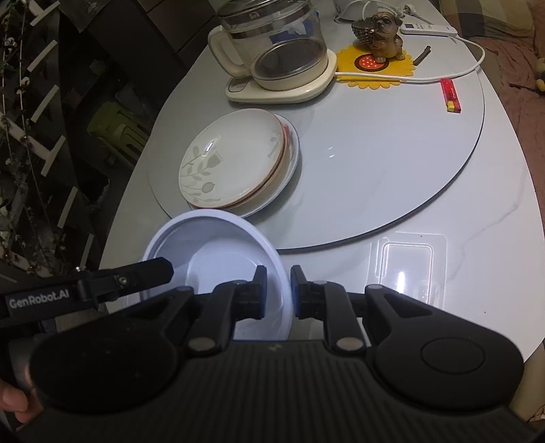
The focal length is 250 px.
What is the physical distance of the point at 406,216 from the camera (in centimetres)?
29.8

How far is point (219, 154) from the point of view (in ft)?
1.371

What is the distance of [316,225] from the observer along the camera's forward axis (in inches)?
13.01

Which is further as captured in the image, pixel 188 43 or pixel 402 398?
pixel 188 43

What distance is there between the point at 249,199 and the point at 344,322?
0.267m

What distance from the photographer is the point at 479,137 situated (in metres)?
0.302

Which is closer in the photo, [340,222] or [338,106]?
[340,222]

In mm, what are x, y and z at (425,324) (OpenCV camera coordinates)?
(44, 33, 59)

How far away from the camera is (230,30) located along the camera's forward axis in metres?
0.327

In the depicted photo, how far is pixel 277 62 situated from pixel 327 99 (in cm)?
11.4

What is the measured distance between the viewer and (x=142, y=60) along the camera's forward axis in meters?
1.308

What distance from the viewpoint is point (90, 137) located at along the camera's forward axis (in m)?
1.834

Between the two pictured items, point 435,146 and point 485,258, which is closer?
point 485,258

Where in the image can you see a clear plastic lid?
(407, 269)

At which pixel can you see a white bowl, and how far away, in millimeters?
(211, 245), 174 millimeters

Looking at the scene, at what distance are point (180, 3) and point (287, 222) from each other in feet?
5.406

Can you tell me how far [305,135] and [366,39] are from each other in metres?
0.271

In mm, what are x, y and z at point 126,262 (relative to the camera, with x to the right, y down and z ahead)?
(-324, 113, 468)

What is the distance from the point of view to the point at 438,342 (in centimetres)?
4.9
